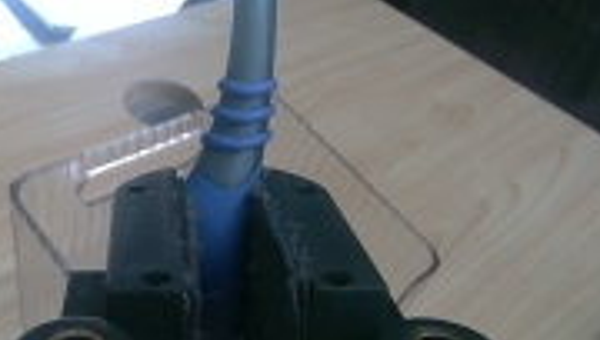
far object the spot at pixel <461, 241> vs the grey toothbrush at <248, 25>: spot at pixel <461, 241>
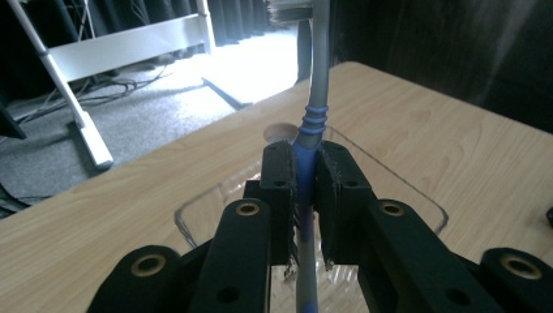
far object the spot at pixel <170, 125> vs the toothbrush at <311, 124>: spot at pixel <170, 125>
